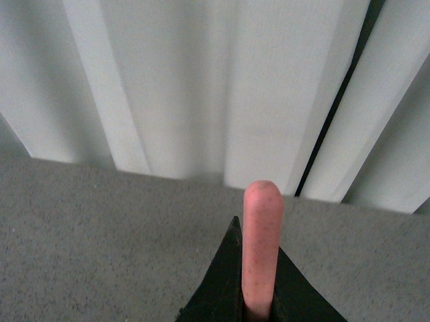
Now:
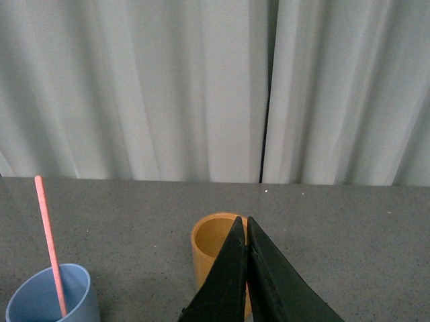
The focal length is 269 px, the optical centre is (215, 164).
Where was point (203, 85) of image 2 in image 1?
[229, 30]
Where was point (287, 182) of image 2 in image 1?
[342, 196]
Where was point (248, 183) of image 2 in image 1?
[283, 195]
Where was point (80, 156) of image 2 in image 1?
[26, 129]
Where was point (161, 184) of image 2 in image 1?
[150, 183]
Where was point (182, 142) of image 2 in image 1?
[184, 126]
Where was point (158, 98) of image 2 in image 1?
[141, 50]
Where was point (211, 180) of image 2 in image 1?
[226, 182]
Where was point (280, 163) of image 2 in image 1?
[342, 175]
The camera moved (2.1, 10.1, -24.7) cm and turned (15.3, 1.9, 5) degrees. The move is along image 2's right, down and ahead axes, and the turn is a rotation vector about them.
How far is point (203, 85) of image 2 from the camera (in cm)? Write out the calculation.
Match in image 1: (229, 30)
Lens distortion: small
With the camera's turn undone = (229, 30) rotated by (-15.3, -1.9, -5) degrees = (211, 111)
Parallax in y = 111 - 85 = 26 px
Pixels from centre = 111 - 164 = -53 px
Depth = (focal length * move down - pixels from centre * move ahead) / parallax = (269 * 10.1 - (-53) * (-24.7)) / 26 = (2716.9 - 1309.1) / 26 = 1407.8 / 26 = 54.1 cm
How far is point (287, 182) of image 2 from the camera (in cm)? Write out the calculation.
Match in image 1: (342, 196)
Lens distortion: small
With the camera's turn undone = (342, 196) rotated by (-15.3, -1.9, -5) degrees = (345, 260)
Parallax in y = 260 - 182 = 78 px
Pixels from centre = 260 - 164 = 96 px
Depth = (focal length * move down - pixels from centre * move ahead) / parallax = (269 * 10.1 - 96 * (-24.7)) / 78 = (2716.9 - (-2371.2)) / 78 = 5088.1 / 78 = 65.2 cm
